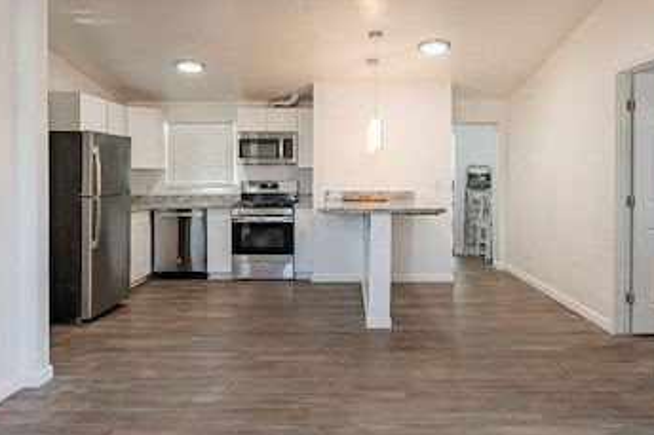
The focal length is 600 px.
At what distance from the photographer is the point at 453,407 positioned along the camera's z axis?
322 cm

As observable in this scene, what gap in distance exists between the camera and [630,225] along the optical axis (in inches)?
183

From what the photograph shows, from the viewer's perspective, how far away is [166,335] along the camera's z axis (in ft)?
15.6

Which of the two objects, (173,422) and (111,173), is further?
(111,173)

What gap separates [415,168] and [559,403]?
407cm

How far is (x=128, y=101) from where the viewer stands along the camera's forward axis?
7.61m

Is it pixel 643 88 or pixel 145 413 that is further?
pixel 643 88

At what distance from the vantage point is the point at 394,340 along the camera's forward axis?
4535mm

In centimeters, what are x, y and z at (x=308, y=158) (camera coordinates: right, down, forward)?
(-21, -73, 738)

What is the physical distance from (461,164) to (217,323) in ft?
19.9

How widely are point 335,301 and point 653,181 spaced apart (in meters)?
3.00

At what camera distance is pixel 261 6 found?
5036 mm

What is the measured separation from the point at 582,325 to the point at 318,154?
11.1 ft

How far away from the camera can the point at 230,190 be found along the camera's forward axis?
7579 mm

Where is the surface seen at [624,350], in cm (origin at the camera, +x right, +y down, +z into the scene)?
(209, 92, 426)

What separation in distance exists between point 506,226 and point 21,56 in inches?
238

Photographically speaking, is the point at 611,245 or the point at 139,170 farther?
the point at 139,170

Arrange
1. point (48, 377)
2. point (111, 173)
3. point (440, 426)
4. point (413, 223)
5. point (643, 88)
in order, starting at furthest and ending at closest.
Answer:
point (413, 223) → point (111, 173) → point (643, 88) → point (48, 377) → point (440, 426)

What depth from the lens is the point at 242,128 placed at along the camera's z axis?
23.9 feet

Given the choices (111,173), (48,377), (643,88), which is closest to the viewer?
(48,377)

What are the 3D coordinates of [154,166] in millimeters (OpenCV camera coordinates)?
(-2059, -632, 7303)

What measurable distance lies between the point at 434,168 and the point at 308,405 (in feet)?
14.0

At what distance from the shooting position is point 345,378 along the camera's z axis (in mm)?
3699
